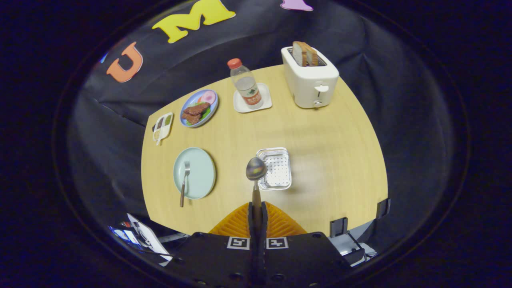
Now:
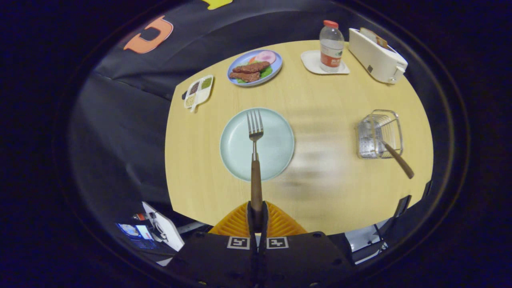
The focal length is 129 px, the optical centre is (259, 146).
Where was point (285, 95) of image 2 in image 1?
[215, 135]
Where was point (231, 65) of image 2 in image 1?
[184, 104]
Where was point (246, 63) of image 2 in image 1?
[194, 103]
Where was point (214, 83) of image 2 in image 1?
[173, 120]
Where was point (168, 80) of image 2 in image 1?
[142, 109]
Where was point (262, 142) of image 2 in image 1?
[198, 173]
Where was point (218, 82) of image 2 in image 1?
[175, 119]
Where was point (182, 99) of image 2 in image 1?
[152, 131]
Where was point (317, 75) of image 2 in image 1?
[242, 114]
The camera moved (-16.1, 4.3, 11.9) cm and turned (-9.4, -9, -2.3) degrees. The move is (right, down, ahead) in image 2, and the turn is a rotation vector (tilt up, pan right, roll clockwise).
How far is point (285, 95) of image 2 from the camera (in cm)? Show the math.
In image 1: (215, 135)
Lens distortion: too large to triangulate
Estimated depth ≈ 33.8 cm
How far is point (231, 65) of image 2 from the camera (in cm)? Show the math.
In image 1: (184, 104)
Lens distortion: too large to triangulate
Estimated depth ≈ 39.3 cm
